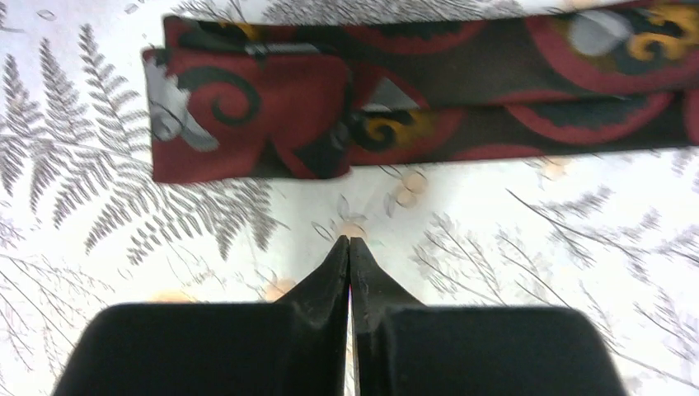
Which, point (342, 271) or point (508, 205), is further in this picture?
point (508, 205)

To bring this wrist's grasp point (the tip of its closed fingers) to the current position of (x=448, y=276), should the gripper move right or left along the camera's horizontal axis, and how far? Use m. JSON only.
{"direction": "right", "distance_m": 0.044}

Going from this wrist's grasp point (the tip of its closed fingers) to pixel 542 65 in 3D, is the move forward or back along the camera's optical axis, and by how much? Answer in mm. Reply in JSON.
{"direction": "back", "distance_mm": 21}

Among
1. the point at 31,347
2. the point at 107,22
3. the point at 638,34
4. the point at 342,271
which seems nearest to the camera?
the point at 342,271

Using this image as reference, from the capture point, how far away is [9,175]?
0.162 m

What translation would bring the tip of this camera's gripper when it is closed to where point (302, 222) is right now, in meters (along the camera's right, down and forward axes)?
(-0.022, -0.009, 0.010)

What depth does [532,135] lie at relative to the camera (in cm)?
13.9

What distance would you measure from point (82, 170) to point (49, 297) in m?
0.068

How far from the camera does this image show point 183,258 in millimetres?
166

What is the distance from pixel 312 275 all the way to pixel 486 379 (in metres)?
0.074

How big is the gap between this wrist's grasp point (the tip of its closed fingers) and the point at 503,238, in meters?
0.068

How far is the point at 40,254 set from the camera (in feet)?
0.553

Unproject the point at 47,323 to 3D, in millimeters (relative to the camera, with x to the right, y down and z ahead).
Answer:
(-152, 60, 175)

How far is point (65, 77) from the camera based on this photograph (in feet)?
0.499

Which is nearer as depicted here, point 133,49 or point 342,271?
point 342,271

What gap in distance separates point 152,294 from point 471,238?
15.2 cm

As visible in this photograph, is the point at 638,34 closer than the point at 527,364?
No

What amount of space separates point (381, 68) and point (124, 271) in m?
0.149

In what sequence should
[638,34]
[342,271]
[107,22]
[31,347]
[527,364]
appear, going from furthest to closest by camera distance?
[31,347]
[107,22]
[638,34]
[342,271]
[527,364]

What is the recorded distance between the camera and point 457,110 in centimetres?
14.0

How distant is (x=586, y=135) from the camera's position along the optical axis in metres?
0.139

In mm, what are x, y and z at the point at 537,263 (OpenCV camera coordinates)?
(82, 27, 159)

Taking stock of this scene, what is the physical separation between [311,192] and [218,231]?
4.7cm

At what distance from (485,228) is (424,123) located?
0.054 m

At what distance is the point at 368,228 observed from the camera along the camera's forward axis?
15.9cm

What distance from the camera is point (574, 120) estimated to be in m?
0.137

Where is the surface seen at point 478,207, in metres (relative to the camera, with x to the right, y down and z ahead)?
(0.055, 0.002, 0.155)
